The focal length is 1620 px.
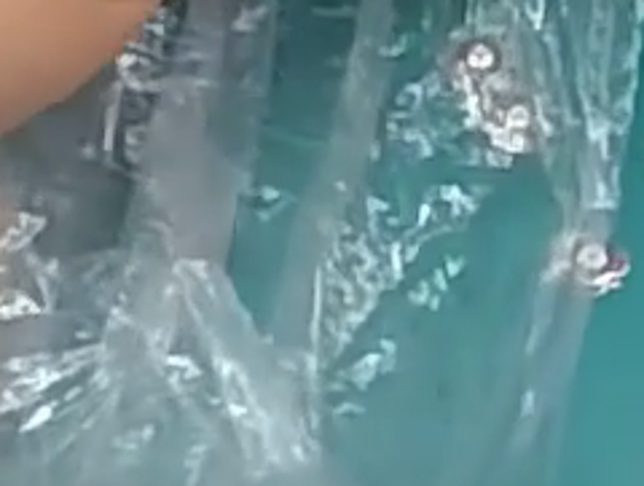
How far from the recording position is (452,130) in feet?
0.789

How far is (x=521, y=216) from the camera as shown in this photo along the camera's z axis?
0.230m

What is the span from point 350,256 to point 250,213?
2.2 cm

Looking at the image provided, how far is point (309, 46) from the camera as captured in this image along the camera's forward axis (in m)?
0.237

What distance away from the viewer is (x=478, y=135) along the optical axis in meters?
0.240

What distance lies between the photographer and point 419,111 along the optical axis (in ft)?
0.791

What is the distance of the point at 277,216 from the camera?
8.68 inches

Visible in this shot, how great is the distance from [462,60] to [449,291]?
0.036 metres

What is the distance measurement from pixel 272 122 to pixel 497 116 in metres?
0.034

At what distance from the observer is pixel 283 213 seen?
221 mm

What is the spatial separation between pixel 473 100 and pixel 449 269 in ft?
0.087

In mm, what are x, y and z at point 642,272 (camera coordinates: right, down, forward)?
(47, 4, 236)

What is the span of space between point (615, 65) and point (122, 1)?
86 millimetres

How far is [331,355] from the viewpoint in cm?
23.2

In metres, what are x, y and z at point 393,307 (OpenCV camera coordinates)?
(0.010, 0.009, 0.234)

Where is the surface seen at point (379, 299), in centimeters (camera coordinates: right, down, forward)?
(0.8, 0.8, 23.4)

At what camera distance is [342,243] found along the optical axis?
236 millimetres
